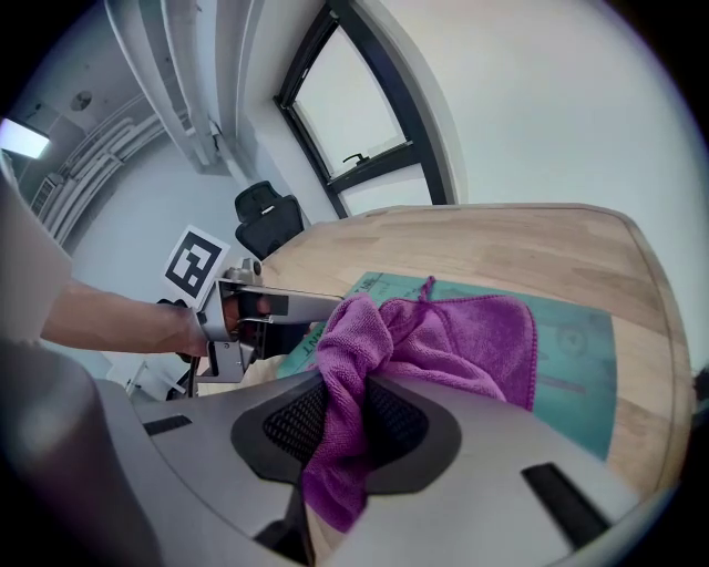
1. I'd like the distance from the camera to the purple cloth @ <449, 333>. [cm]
11.7
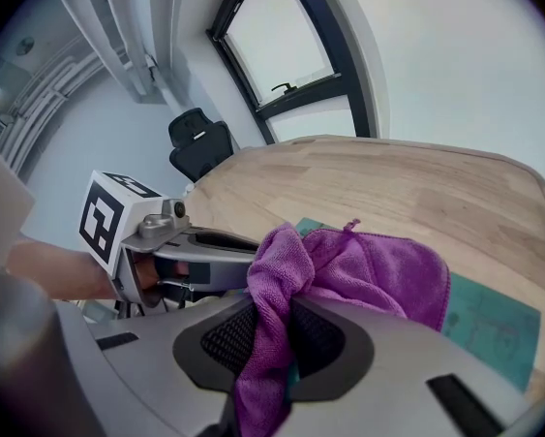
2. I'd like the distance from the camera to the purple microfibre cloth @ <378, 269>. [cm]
10.6
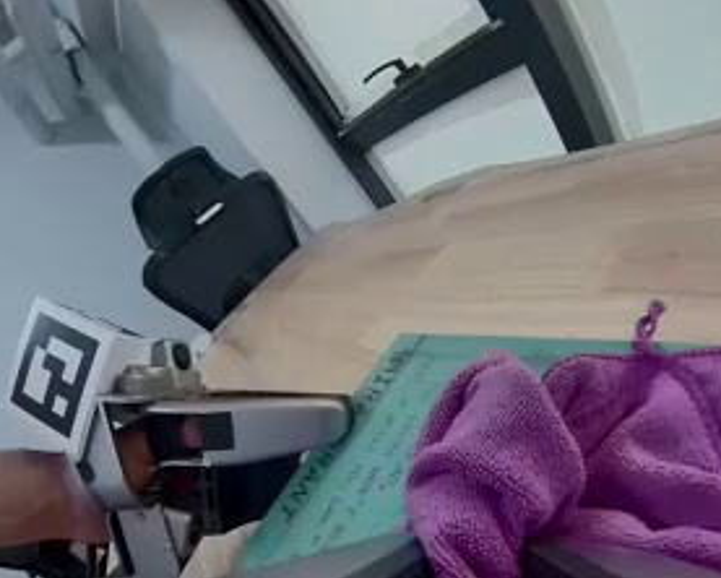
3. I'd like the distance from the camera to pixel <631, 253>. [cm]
20.8
